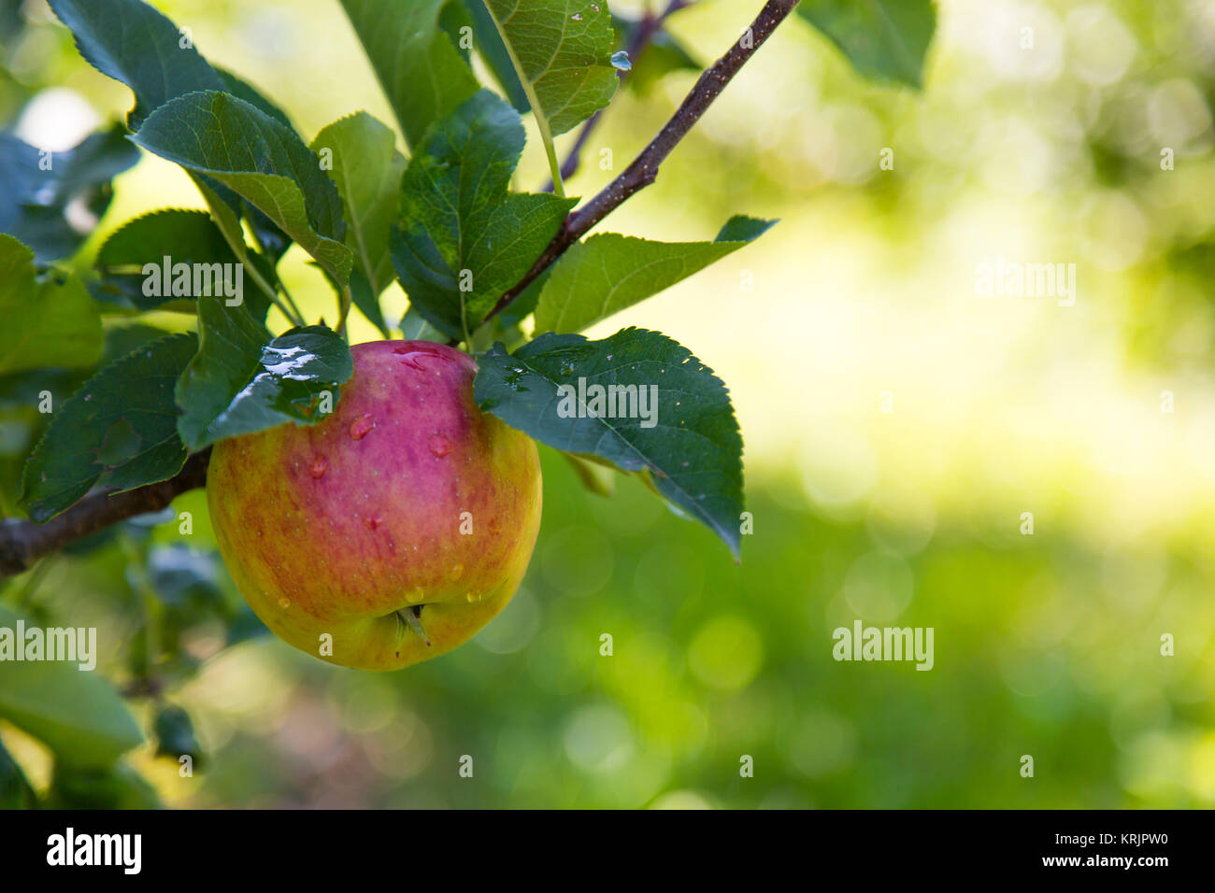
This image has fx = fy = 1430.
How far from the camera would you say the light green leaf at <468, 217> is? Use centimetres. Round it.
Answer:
34
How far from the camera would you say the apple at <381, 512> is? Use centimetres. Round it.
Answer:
31
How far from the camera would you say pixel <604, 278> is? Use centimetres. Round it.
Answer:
34
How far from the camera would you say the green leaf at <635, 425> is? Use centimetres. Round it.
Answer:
30
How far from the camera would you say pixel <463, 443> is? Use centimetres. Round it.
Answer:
33
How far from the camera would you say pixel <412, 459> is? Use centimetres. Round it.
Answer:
32
